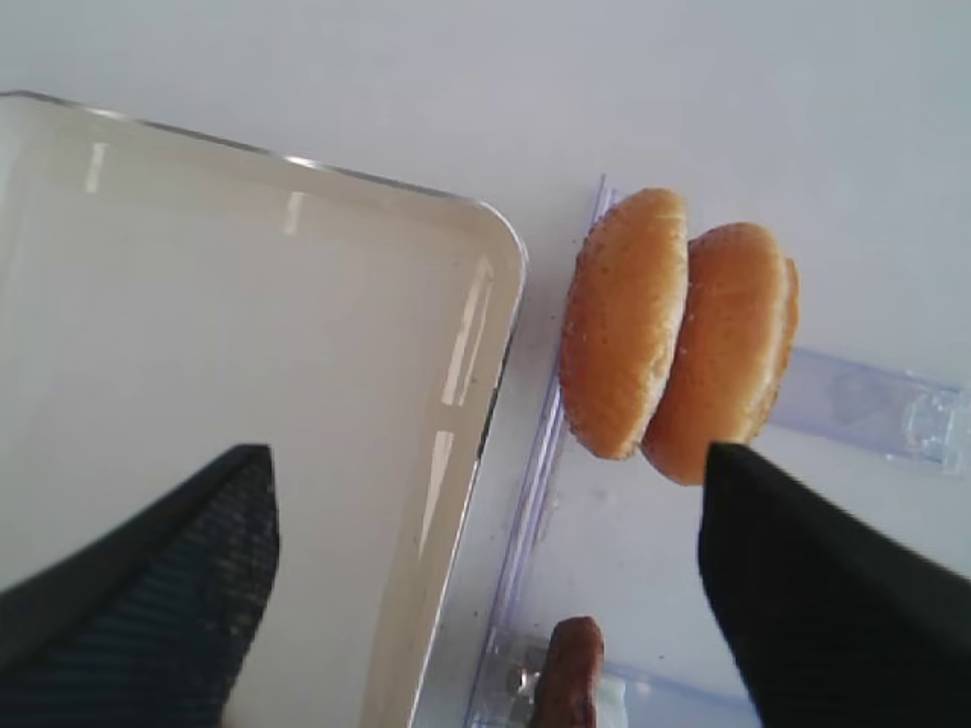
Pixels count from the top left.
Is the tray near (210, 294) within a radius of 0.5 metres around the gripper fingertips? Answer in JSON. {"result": true}
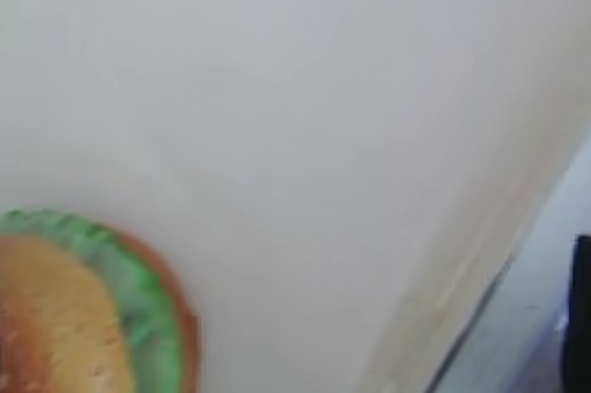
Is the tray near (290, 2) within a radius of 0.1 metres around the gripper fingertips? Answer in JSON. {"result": false}
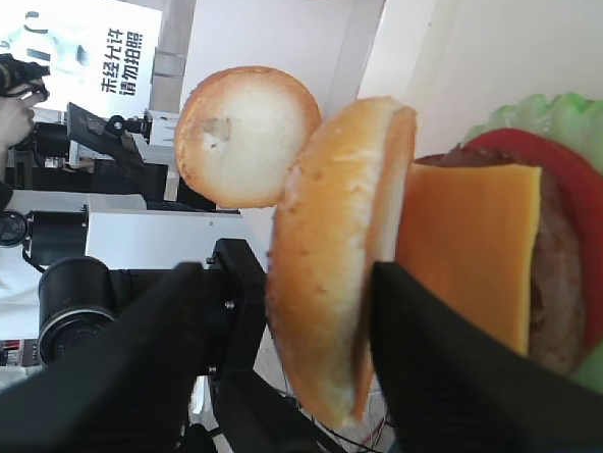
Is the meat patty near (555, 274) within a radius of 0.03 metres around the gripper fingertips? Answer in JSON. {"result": false}
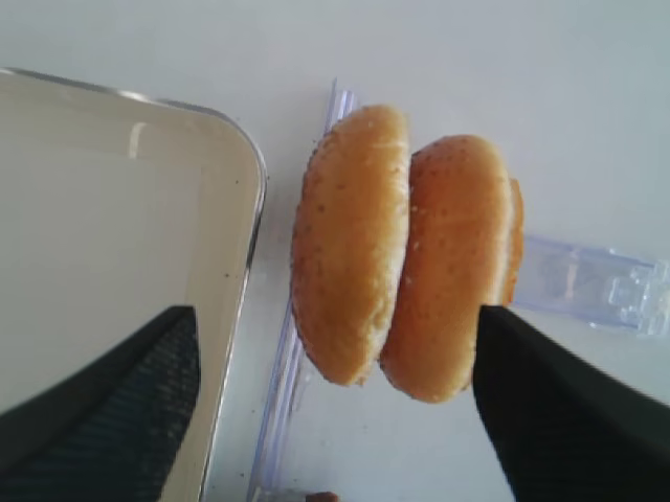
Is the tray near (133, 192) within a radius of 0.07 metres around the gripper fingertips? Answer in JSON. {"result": false}
